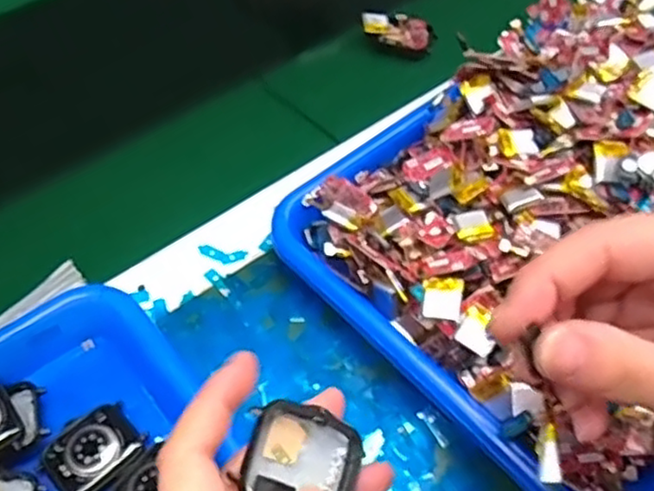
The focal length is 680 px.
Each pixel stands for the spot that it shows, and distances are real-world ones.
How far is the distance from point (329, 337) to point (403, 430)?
0.215 feet

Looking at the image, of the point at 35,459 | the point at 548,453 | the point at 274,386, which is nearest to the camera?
the point at 548,453

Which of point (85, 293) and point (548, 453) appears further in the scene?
point (85, 293)

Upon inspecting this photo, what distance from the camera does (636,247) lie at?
0.211m

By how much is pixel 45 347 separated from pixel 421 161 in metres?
0.233

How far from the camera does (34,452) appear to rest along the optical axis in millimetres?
328

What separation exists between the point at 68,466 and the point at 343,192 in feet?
0.668

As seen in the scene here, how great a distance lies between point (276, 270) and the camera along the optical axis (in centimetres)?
40.7

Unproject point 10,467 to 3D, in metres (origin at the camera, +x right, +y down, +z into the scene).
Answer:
(-0.151, 0.106, 0.323)

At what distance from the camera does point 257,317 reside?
0.389 m

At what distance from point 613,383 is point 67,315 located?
10.73 inches

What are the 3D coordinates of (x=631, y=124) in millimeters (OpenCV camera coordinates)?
(163, -65, 371)

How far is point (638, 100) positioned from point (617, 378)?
228 millimetres

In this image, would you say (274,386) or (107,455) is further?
(274,386)

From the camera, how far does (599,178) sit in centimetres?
36.0

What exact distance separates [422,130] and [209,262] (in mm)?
159

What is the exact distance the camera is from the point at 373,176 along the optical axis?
41.5 centimetres

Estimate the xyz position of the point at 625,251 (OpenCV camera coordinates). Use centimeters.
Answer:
(9.1, 0.2, 21.1)

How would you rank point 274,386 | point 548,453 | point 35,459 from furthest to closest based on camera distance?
point 274,386 → point 35,459 → point 548,453

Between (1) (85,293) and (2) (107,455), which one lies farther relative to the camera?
(1) (85,293)

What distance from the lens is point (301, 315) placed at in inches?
15.40

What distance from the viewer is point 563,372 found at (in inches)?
8.01

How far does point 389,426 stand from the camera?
0.352m
